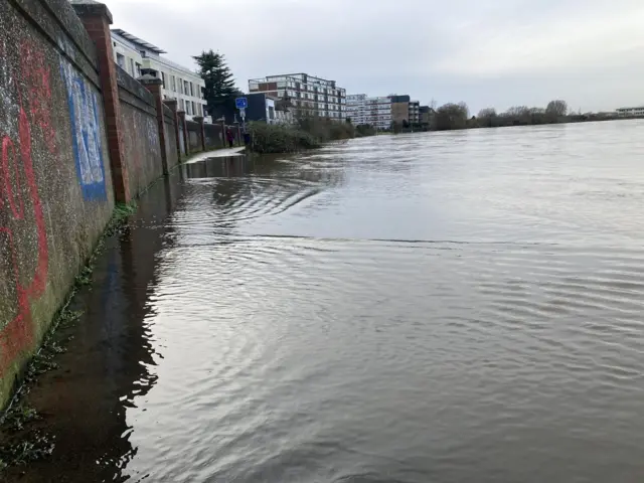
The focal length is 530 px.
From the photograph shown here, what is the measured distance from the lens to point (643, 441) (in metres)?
2.44

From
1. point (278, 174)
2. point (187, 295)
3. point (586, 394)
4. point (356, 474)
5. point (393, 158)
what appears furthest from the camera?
point (393, 158)

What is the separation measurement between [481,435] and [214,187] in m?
11.4

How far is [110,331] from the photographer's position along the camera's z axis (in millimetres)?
3857

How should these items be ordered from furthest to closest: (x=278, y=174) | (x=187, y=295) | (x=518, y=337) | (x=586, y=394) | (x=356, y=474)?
(x=278, y=174)
(x=187, y=295)
(x=518, y=337)
(x=586, y=394)
(x=356, y=474)

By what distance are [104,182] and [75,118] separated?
1.80 m

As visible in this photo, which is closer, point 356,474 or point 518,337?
point 356,474

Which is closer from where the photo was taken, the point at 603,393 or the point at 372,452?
the point at 372,452

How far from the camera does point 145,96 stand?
14375 millimetres

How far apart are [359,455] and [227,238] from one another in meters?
4.89

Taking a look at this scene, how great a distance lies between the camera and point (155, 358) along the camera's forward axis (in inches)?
134

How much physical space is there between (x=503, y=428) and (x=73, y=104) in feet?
18.2

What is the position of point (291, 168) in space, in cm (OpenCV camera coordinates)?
(-111, -263, 1925)

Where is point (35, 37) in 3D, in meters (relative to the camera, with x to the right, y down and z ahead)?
(-2.32, -1.65, 4.33)

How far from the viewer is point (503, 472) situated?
7.39ft

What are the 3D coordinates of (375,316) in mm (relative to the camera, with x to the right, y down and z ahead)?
(406, 566, 4035)

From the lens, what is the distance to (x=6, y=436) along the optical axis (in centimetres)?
250

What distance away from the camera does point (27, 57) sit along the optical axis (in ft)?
13.0

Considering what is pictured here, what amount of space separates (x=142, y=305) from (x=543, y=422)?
3165 millimetres

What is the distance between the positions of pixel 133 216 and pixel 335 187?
514 cm

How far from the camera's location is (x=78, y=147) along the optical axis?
5.90 m

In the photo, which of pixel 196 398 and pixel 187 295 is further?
pixel 187 295

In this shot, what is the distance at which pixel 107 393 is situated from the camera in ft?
9.70
